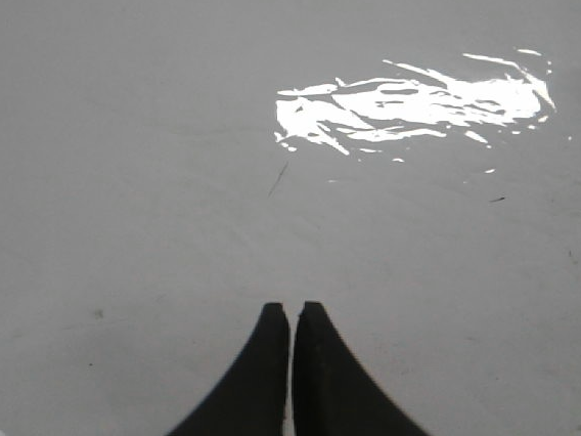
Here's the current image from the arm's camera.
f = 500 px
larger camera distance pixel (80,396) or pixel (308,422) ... Pixel (80,396)
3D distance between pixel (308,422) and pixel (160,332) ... 11 cm
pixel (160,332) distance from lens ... 19 cm
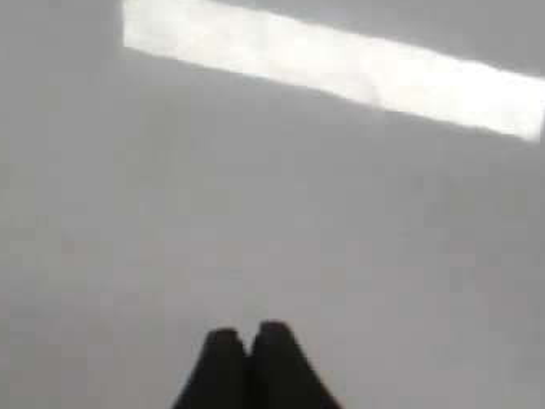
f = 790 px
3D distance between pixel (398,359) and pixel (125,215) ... 8 cm
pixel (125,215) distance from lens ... 21 cm
